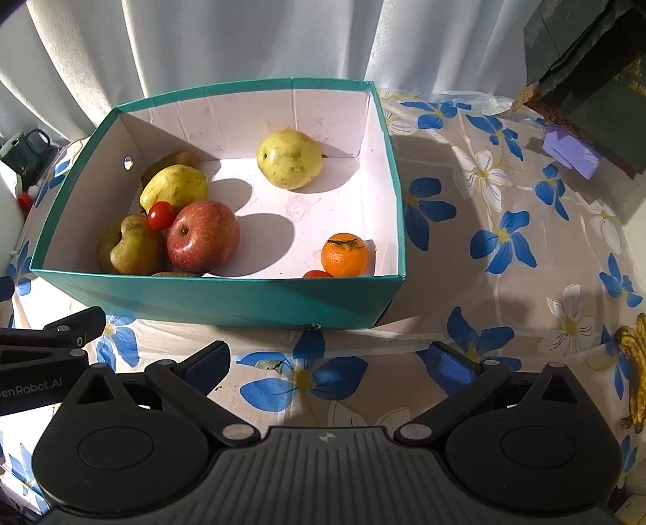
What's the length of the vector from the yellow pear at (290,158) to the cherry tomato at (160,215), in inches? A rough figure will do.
5
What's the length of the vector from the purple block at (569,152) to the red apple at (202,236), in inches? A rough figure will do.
17
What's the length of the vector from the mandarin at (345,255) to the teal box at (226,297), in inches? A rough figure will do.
4
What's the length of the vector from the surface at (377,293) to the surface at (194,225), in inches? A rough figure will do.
6
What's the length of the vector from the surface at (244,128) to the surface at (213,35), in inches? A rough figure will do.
7
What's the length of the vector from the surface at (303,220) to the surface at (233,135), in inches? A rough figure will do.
5
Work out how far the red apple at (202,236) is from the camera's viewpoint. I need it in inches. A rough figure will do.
9
